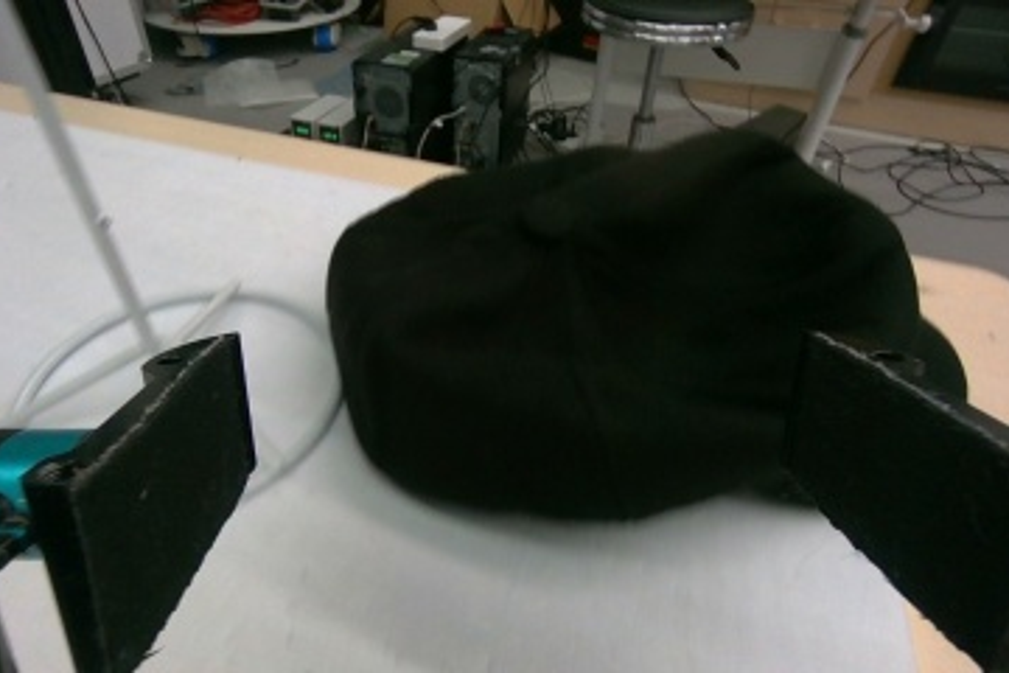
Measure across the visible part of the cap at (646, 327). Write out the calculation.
Real size: about 19.8 cm
Opposite edges: (342, 388), (911, 274)
Size in pixels = sqrt((911 - 342)^2 + (388 - 274)^2) = 580 px
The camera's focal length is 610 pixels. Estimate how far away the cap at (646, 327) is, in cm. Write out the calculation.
Depth = focal length * real size / size in pixels = 610 * 19.8 / 580 = 20.8 cm
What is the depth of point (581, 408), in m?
0.193
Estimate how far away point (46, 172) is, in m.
0.421
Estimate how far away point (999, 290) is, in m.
0.361
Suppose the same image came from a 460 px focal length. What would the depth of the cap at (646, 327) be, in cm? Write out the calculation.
Depth = focal length * real size / size in pixels = 460 * 19.8 / 580 = 15.7 cm
